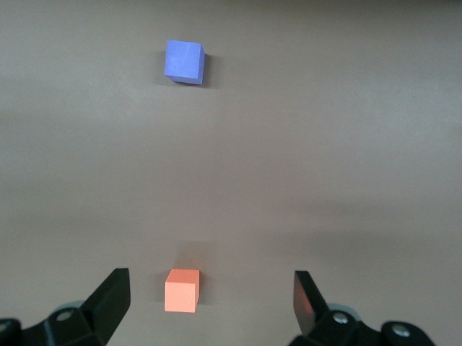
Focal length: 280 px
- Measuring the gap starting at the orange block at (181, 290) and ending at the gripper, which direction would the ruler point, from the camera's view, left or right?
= right
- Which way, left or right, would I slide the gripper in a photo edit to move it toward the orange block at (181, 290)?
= left
